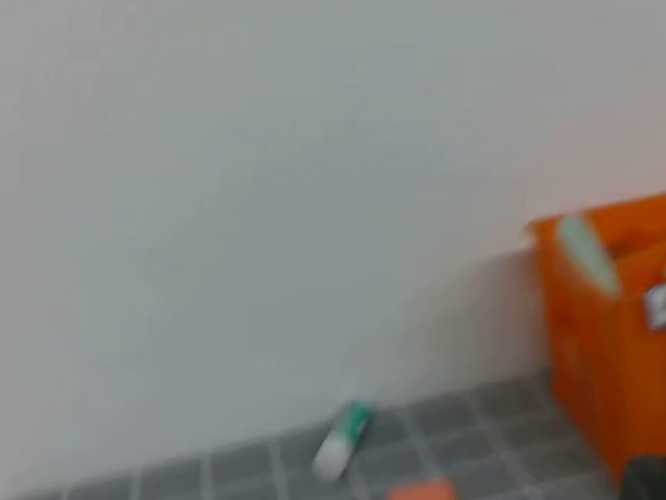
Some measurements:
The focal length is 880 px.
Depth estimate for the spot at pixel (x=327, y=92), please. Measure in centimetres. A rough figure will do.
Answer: about 55 cm
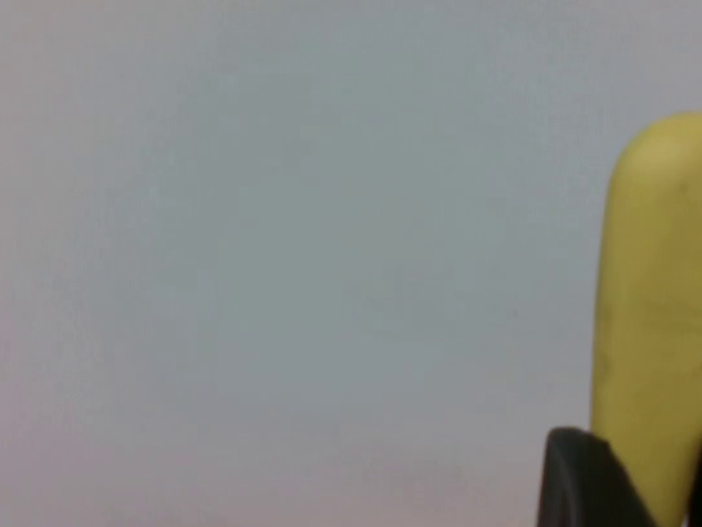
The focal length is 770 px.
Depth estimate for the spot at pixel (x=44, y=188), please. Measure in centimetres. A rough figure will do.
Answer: about 38 cm
